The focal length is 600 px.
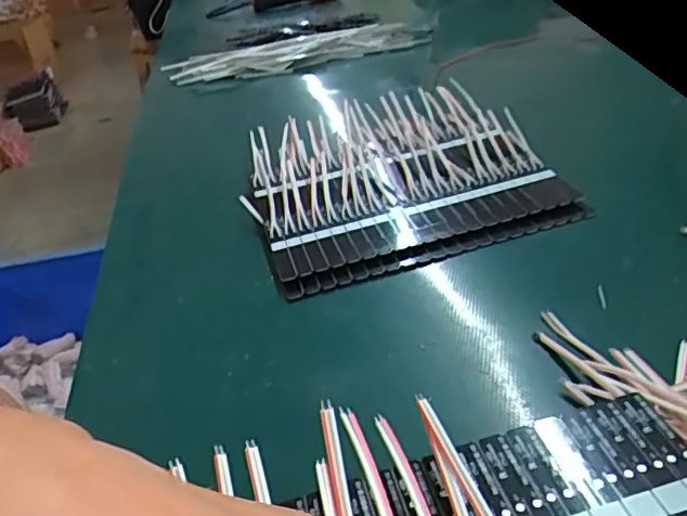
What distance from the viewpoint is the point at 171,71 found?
73.8 cm

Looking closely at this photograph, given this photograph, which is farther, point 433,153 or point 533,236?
point 433,153

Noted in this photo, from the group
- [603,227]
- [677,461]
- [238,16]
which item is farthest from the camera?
[238,16]

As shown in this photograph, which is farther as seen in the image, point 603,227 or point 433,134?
point 433,134

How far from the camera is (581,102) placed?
0.770 m

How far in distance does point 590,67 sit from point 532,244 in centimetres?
45.4

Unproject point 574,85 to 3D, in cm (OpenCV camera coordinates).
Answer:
(28.0, -20.9, 72.8)

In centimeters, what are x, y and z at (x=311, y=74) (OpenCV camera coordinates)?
(-3.5, -20.1, 65.9)

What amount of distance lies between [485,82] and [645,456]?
0.590 meters

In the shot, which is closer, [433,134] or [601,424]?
[601,424]

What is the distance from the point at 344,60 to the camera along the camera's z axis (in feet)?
2.231

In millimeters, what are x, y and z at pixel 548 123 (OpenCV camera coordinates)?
(279, -183, 818)

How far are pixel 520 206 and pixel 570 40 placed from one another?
0.377m

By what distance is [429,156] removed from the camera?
16.12 inches

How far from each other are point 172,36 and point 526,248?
30.75 inches

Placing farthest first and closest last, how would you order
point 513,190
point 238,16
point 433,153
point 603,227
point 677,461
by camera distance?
point 238,16 → point 433,153 → point 513,190 → point 603,227 → point 677,461

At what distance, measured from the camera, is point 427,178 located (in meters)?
0.390

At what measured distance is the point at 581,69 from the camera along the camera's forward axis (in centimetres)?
68.7

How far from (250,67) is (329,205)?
38.5cm

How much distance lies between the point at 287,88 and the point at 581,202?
0.404 m

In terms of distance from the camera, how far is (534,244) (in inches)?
12.86

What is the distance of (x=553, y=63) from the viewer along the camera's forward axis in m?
0.666

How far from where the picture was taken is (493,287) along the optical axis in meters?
0.309
